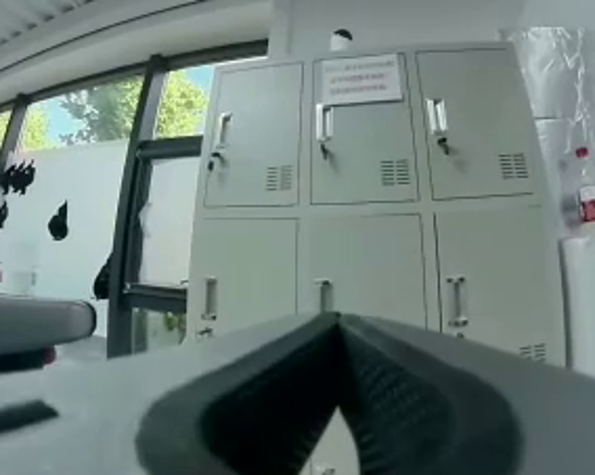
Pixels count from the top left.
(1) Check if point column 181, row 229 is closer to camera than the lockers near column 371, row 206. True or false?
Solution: False.
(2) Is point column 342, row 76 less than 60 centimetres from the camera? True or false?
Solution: False.
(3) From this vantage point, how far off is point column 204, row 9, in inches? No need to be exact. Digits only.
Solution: 57
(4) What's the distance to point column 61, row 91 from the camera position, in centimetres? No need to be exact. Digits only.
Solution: 214
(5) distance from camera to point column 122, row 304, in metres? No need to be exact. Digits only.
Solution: 1.70
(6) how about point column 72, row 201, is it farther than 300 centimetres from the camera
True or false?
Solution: False.
